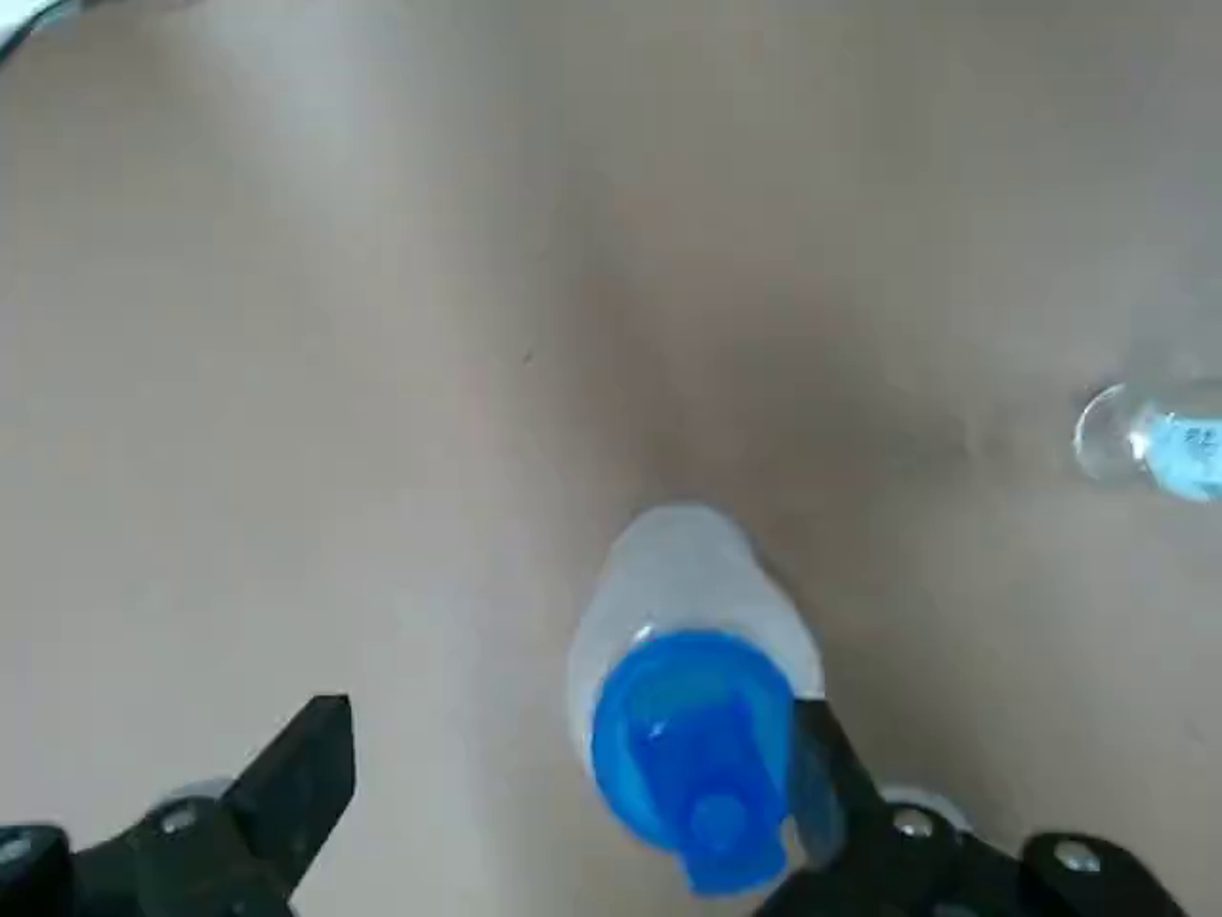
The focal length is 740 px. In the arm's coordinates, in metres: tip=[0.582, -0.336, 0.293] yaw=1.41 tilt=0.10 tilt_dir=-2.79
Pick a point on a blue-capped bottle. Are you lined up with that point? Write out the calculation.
Blue-capped bottle: at (694, 654)
Going straight down, the gripper lands at: (609, 608)
Offset right in the image ≈ 0.026 m
Offset up in the image ≈ 0.000 m
Image right, in the arm's axes = (cos(yaw), sin(yaw)) = (cos(1.41), sin(1.41)) = (0.160, 0.987)
Image up, in the arm's axes = (-sin(yaw), cos(yaw)) = (-0.987, 0.160)
Move = offset right · image right + offset up · image up = 0.026 · (0.160, 0.987) + 0.000 · (-0.987, 0.160) = (0.004, 0.026) m
New position = tip + move = (0.582, -0.336) + (0.004, 0.026) = (0.586, -0.310) m
Length of the move = √(0.004² + 0.026²) = 0.026 m
Lined up (within 0.02 m)? 0.026 ≥ 0.02, so no
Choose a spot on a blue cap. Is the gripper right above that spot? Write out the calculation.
Blue cap: at (694, 715)
Going straight down, the gripper lands at: (609, 608)
Offset right in the image ≈ 0.026 m
Offset up in the image ≈ -0.012 m
Image right, in the arm's axes = (cos(yaw), sin(yaw)) = (cos(1.41), sin(1.41)) = (0.160, 0.987)
Image up, in the arm's axes = (-sin(yaw), cos(yaw)) = (-0.987, 0.160)
Move = offset right · image right + offset up · image up = 0.026 · (0.160, 0.987) + (-0.012) · (-0.987, 0.160) = (0.016, 0.024) m
New position = tip + move = (0.582, -0.336) + (0.016, 0.024) = (0.598, -0.312) m
Length of the move = √(0.016² + 0.024²) = 0.029 m
Lined up (within 0.02 m)? 0.029 ≥ 0.02, so no
